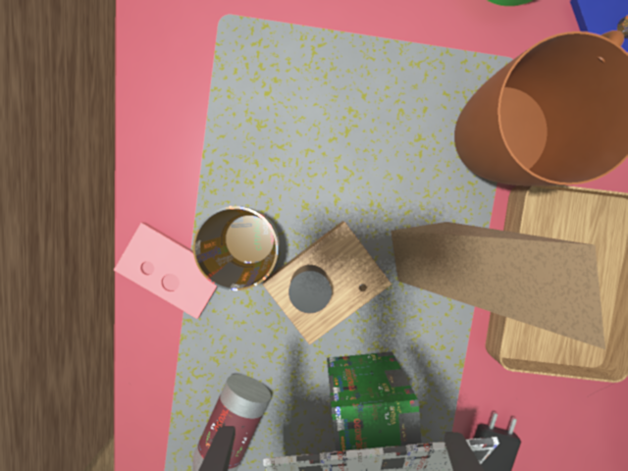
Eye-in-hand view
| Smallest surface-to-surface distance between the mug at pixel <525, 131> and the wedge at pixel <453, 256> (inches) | 1.6 |
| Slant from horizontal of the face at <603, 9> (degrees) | 0 |
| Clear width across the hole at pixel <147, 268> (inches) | 0.5 |
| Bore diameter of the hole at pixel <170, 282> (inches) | 0.6 |
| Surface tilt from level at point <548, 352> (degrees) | 0 |
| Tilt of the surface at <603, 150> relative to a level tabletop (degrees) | 89 |
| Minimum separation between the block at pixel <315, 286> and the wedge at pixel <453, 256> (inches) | 0.4 |
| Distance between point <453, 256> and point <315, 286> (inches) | 4.2 |
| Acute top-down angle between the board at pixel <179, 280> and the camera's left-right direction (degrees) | 31 |
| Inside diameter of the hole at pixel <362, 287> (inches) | 0.3 |
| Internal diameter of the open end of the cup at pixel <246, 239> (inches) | 2.3 |
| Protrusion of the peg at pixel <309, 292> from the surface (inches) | 1.3 |
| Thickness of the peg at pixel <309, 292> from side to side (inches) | 1.3 |
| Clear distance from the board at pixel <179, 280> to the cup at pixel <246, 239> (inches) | 0.5 |
